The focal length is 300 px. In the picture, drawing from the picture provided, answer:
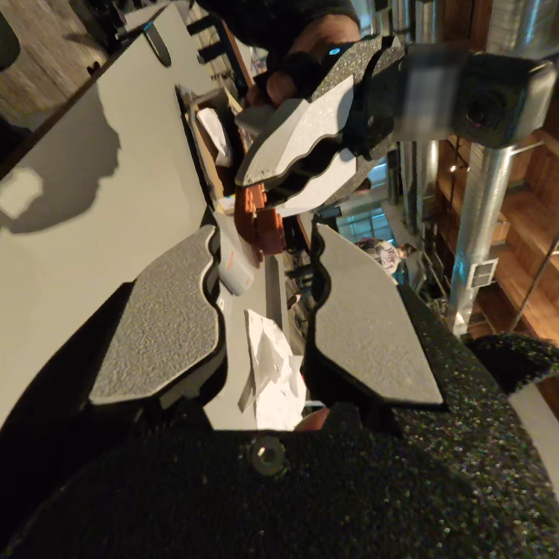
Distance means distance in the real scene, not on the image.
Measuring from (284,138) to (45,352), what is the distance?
228 mm

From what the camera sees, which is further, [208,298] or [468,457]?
[208,298]

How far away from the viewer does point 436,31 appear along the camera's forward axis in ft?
12.590

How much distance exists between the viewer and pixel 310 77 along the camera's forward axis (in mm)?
163

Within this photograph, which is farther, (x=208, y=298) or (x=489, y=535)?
(x=208, y=298)

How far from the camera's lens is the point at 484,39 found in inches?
131.08

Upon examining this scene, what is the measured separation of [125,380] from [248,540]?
0.038 m

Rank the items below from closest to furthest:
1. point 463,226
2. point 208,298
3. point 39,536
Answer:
point 39,536 → point 208,298 → point 463,226

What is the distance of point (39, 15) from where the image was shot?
1.168m

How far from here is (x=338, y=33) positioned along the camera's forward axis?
0.202 meters

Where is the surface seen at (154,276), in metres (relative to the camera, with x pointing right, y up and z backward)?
(-0.040, 0.002, -0.092)

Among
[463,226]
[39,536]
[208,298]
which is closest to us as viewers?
[39,536]

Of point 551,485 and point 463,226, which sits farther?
point 463,226

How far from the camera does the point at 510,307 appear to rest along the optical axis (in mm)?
5069

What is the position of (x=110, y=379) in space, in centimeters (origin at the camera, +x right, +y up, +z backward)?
(-3.7, -2.1, -6.6)

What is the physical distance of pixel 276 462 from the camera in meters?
0.055

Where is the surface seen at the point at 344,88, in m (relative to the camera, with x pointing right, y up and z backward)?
(0.038, 0.113, -0.165)

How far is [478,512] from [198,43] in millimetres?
4306

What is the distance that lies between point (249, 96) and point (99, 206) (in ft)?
0.628

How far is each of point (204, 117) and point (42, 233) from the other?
453 mm

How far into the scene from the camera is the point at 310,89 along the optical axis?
0.150 metres

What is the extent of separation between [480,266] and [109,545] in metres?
5.145

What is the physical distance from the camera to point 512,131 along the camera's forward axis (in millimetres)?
163
